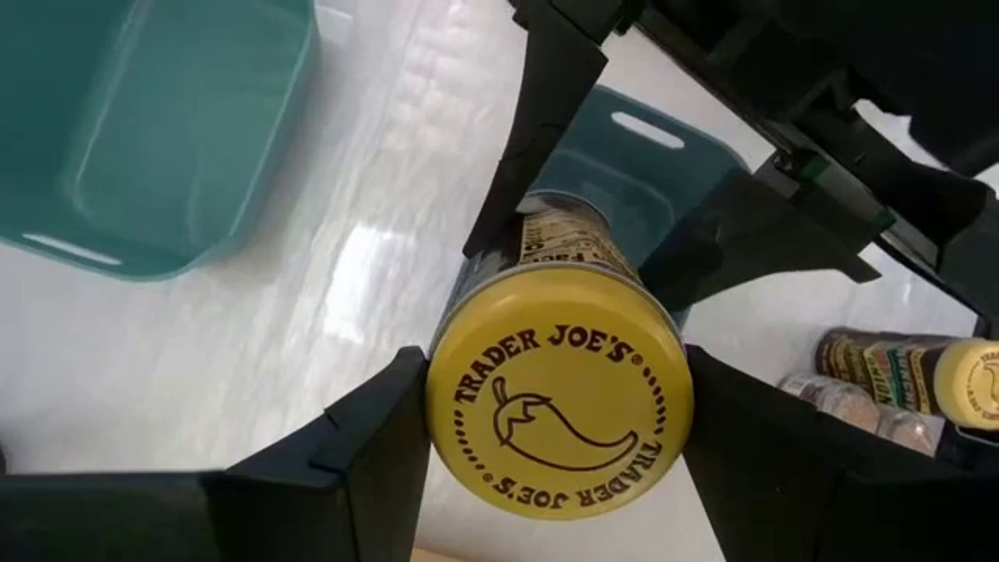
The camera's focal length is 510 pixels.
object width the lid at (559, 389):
4.7 cm
